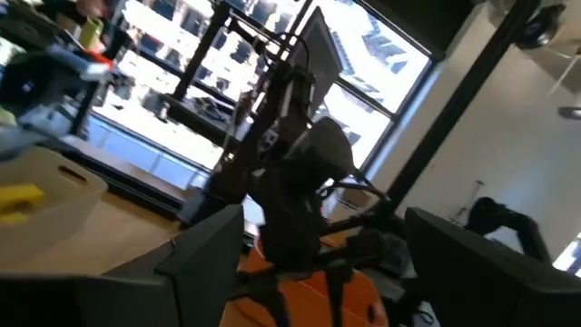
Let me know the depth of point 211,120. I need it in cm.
114.5

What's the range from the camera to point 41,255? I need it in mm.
412

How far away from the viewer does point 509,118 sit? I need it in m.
2.938

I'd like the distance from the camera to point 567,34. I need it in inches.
106.2

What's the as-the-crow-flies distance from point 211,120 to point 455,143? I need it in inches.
107.3

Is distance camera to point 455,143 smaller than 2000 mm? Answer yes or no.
no

